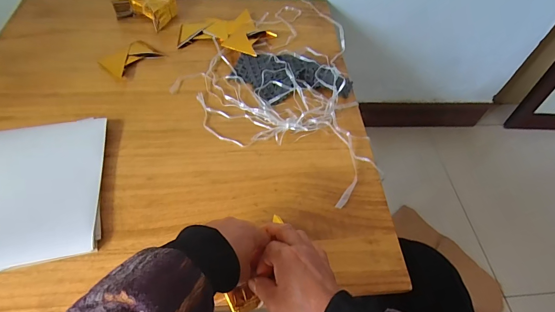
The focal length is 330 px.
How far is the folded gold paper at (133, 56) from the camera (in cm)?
61.5
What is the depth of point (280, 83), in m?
0.570
